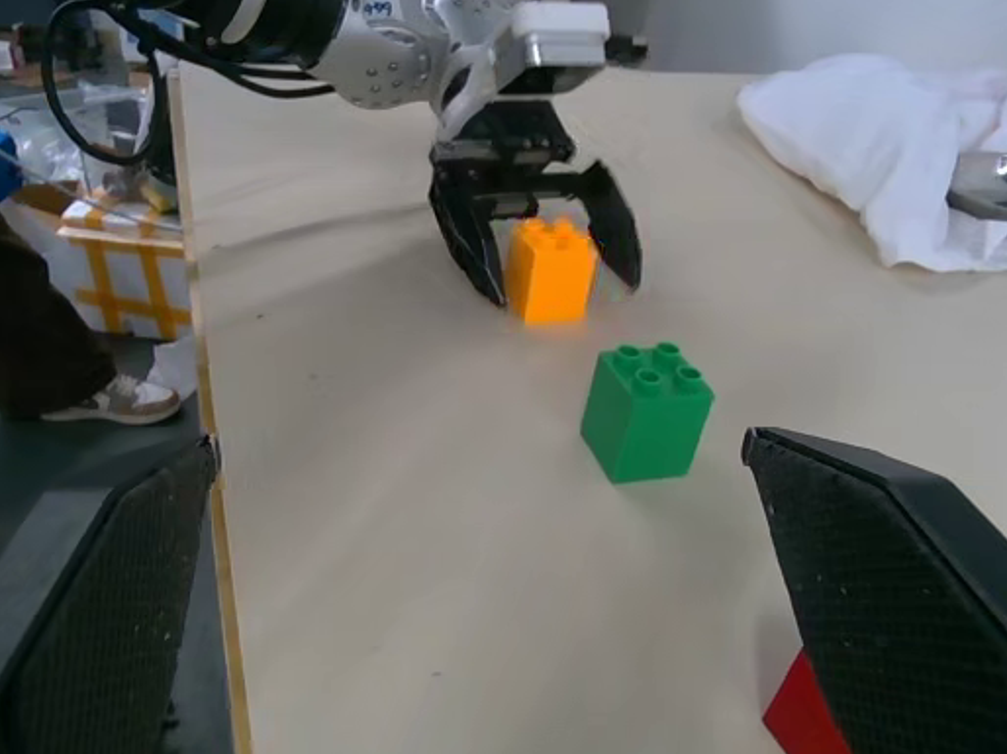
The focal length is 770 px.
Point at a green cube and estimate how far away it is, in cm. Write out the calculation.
Location: (647, 412)
Edges: (629, 483), (664, 344)
Span in pixels = sqrt((664 - 629)**2 + (483 - 344)**2) = 143 px
True span ~ 5.2 cm
Depth = focal length * true span / span in pixels = 770 * 5.2 / 143 = 28.0 cm
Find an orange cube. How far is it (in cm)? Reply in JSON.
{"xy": [553, 269], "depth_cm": 35.4}
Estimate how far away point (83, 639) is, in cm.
6.6
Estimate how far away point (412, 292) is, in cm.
38.5
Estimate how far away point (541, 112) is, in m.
0.386
